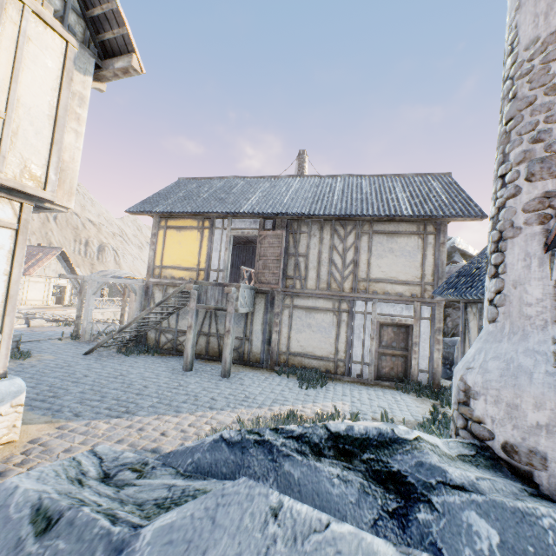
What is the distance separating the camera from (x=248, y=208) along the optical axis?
11.0 meters

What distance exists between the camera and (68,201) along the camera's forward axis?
5.13 meters

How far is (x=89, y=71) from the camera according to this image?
5.38 metres

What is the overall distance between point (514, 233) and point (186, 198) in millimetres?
12366

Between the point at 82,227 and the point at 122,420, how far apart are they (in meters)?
91.2

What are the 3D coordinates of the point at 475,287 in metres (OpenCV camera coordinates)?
(3.62, 0.17, 5.09)

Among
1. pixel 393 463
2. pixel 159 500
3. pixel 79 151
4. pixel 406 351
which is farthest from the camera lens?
pixel 406 351

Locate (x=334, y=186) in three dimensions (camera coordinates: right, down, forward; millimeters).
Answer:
(2568, -4137, 12547)

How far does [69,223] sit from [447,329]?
92667 mm

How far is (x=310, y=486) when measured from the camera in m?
2.01

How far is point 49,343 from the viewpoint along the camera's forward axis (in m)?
11.7

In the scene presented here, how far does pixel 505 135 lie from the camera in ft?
9.34

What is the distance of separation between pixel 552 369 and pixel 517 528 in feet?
3.61

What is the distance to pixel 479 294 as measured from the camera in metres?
4.75

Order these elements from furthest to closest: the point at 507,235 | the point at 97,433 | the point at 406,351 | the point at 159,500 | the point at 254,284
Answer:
1. the point at 254,284
2. the point at 406,351
3. the point at 97,433
4. the point at 507,235
5. the point at 159,500

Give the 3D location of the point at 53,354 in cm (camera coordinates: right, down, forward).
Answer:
(-814, 276, 1008)

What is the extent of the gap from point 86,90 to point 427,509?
777 cm

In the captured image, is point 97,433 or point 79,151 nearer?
point 97,433

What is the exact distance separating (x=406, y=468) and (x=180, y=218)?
471 inches

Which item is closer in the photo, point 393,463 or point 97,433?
point 393,463

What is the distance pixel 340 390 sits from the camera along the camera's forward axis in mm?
8648

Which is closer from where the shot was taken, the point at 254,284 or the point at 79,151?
the point at 79,151

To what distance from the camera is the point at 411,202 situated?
10102mm
